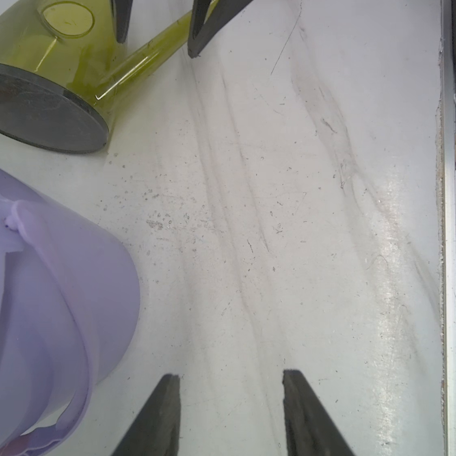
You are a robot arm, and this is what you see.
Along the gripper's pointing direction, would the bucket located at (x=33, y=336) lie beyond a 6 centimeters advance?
No
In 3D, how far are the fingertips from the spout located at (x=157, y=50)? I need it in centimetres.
Roughly 27.1 centimeters
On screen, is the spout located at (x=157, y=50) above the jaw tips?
Yes
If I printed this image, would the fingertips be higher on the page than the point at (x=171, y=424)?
Yes
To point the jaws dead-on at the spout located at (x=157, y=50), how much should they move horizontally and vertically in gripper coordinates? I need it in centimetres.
Left: 6.0 centimeters and up: 11.2 centimeters
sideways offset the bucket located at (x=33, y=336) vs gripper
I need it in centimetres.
Left: 9.0 centimeters
